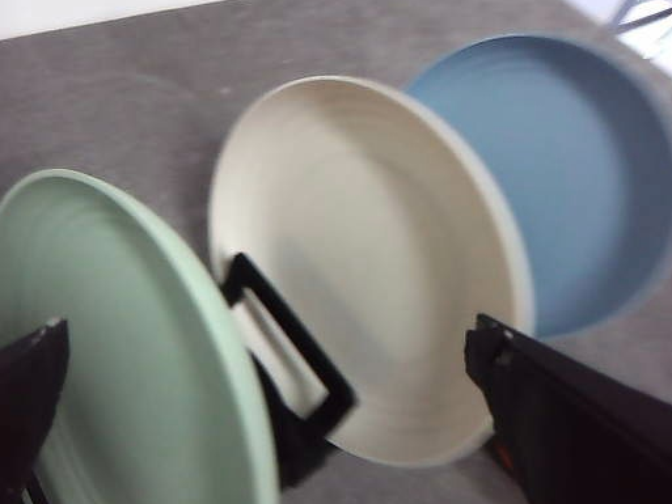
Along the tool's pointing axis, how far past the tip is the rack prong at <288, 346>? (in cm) 20 cm along the approach axis.
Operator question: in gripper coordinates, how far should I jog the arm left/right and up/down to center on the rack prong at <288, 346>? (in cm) It's 1 cm right and 13 cm down.
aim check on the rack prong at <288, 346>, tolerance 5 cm nope
